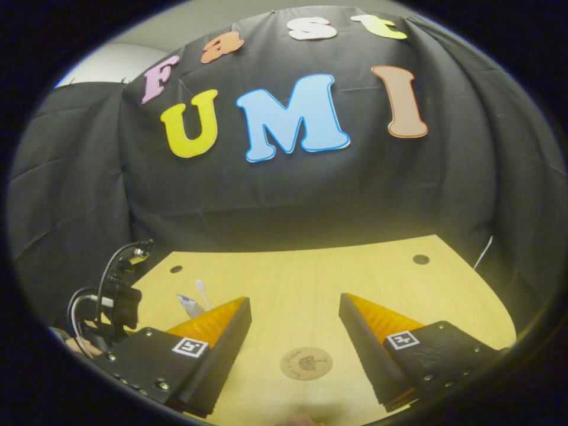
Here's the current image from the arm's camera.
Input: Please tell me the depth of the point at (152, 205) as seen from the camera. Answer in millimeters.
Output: Close to 789 millimeters.
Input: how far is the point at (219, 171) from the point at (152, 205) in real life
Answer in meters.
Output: Roughly 0.453 meters.
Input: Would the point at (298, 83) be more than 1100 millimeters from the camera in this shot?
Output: No.
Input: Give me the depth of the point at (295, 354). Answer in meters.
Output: About 0.237 meters.
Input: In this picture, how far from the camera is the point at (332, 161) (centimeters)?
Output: Close to 55.6 centimeters.
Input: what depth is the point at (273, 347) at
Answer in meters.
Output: The camera is 0.262 meters from the point at (273, 347).
